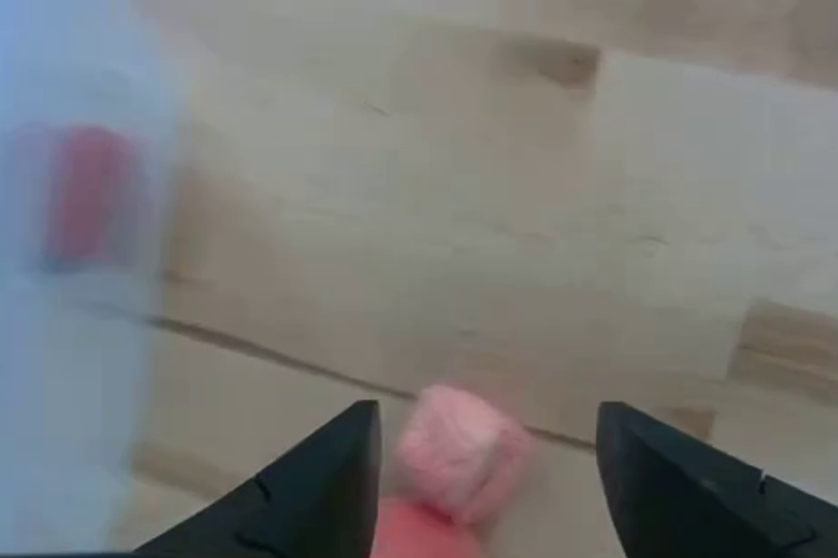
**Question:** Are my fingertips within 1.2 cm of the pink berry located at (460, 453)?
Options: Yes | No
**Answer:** No

